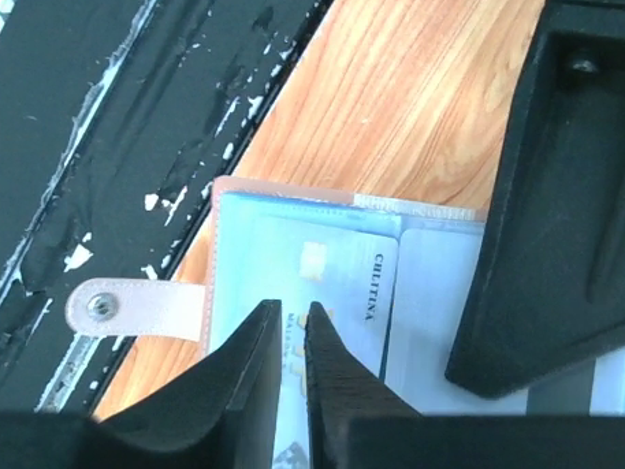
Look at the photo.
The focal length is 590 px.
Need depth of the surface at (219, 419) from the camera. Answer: 75 mm
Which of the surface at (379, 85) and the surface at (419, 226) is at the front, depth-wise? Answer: the surface at (419, 226)
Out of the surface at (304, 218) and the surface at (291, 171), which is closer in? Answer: the surface at (304, 218)
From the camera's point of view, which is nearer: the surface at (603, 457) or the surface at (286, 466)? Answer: the surface at (603, 457)
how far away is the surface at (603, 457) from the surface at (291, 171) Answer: 237 mm
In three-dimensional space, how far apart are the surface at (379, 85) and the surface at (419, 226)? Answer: 128 mm
